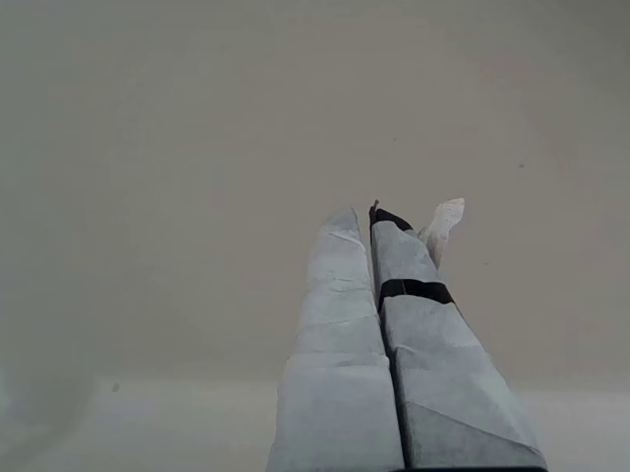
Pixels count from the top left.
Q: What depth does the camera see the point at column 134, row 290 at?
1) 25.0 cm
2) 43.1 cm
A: 1)
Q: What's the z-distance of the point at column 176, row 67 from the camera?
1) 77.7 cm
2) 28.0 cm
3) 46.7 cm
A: 2)
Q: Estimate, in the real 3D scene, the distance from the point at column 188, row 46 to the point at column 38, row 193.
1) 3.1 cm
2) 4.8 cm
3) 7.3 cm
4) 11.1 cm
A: 4)
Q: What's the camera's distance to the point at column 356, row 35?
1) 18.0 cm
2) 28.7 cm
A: 2)
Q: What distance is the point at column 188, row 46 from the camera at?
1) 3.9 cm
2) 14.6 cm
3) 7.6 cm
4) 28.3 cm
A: 4)
